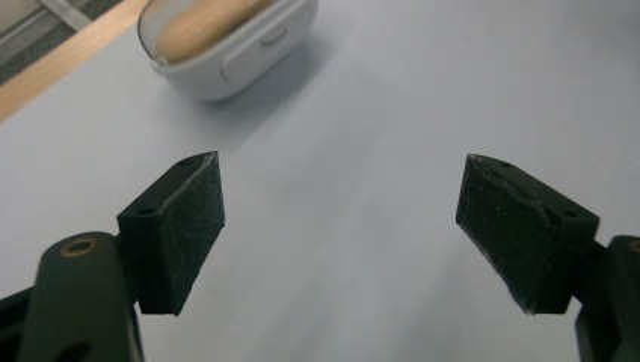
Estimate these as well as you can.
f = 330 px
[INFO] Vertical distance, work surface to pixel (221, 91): 3.6cm
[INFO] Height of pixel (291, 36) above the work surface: 3.7cm
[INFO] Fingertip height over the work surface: 11.0cm
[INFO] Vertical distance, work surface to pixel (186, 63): 5.2cm
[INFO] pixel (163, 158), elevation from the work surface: 0.0cm
